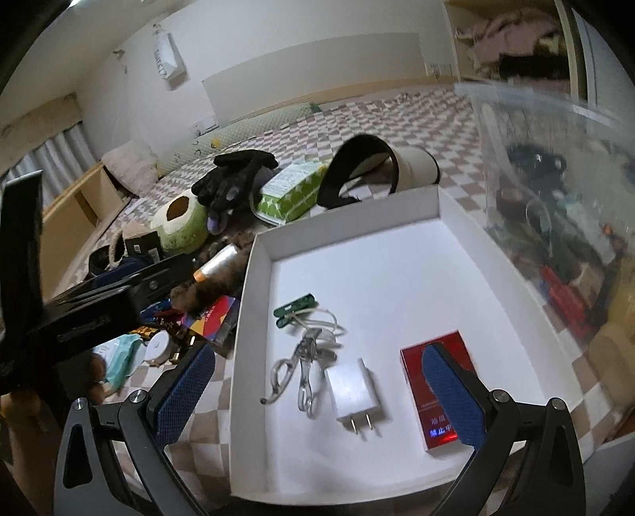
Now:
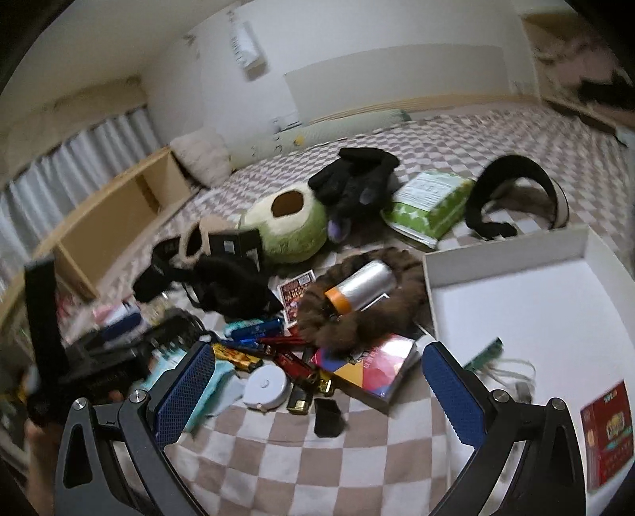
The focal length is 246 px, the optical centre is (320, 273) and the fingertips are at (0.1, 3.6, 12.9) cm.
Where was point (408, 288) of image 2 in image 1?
[235, 261]
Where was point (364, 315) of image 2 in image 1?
[202, 283]
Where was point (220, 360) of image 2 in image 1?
[132, 334]
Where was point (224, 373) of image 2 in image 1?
[133, 342]
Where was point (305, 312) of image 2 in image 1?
[175, 287]
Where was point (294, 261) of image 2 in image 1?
[187, 253]
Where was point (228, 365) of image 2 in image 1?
[136, 337]
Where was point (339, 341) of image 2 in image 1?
[187, 303]
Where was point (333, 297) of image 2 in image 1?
[196, 276]
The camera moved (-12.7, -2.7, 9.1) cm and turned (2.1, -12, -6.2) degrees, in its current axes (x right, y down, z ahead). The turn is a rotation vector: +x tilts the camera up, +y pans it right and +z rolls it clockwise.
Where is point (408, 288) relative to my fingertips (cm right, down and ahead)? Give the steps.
In image 1: (235, 261)
Lens distortion: too large to triangulate
Depth by eye: about 23.0 cm
Right of the camera: about 8.7 cm
Down from the camera: about 1.5 cm
Offset = (right, down, depth) - fingertips = (8.7, 1.5, 23.0) - (0.1, 3.6, 12.9) = (8.6, -2.1, 10.1) cm
Is that point where the fingertips would close? no
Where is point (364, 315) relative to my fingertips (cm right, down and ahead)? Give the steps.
In image 1: (202, 283)
Lens distortion: too large to triangulate
Depth by eye: about 21.3 cm
Right of the camera: about 4.0 cm
Down from the camera: about 3.8 cm
Offset = (right, down, depth) - fingertips = (4.0, 3.8, 21.3) - (0.1, 3.6, 12.9) = (3.9, 0.2, 8.4) cm
Is that point where the fingertips would close? no
